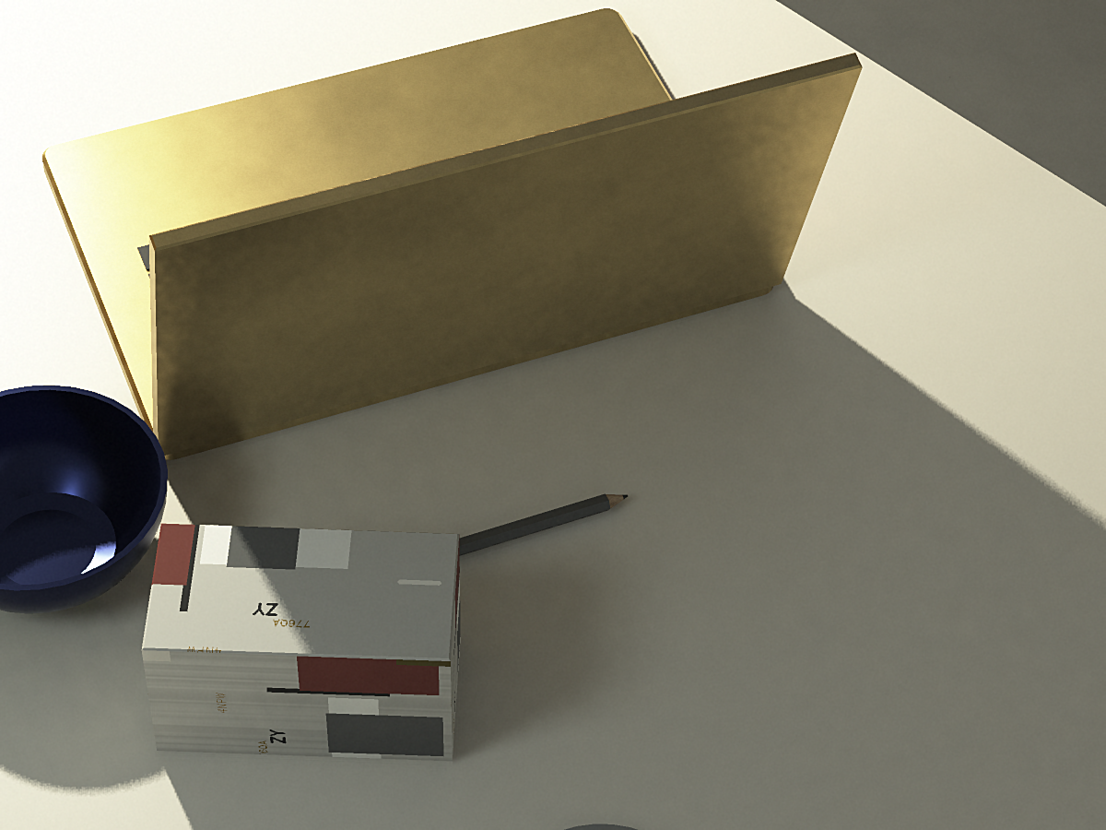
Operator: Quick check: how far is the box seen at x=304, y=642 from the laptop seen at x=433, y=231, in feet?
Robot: about 0.6 feet
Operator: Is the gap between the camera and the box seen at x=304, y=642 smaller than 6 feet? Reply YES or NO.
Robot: YES
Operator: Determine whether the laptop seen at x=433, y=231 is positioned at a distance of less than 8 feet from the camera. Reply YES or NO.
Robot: YES
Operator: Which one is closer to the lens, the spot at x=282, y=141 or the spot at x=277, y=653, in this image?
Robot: the spot at x=277, y=653
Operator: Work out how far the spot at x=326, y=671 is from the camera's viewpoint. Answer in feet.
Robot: about 4.0 feet
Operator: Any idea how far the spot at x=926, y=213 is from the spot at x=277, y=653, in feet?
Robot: about 1.5 feet
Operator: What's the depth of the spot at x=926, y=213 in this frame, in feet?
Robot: about 4.9 feet
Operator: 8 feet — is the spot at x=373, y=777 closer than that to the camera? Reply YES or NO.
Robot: YES
